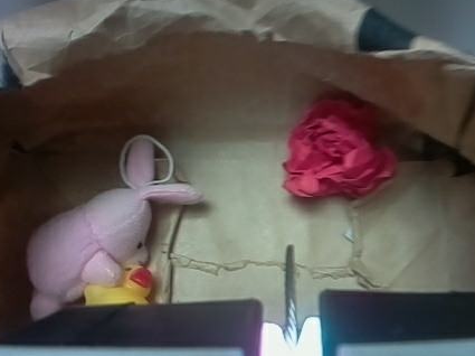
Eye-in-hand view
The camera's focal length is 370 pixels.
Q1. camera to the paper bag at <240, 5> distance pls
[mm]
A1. Approximately 140 mm.

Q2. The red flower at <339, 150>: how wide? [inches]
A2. roughly 2.0 in

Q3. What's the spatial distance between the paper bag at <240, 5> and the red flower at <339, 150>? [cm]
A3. Best guess: 7.9 cm.

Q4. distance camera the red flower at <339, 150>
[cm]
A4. 18.1 cm from the camera.

